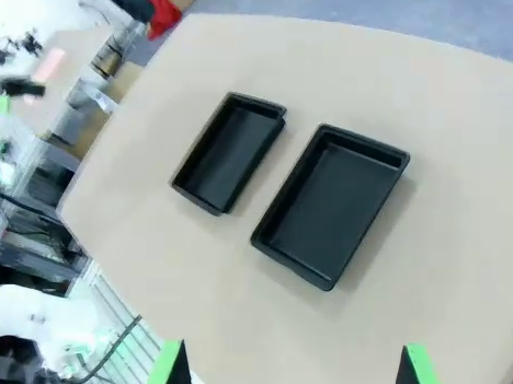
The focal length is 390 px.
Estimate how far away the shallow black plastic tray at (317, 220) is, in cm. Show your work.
Actual span ≈ 19.0 cm
Opposite edges: (289, 267), (367, 138)
Span in the image = √((367 − 289)² + (267 − 138)²) = 151 px
Depth = focal length × actual span / span in the image = 390 × 19.0 / 151 = 49.1 cm
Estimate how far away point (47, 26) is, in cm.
244.8
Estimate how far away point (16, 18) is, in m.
2.194
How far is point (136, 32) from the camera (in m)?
2.996
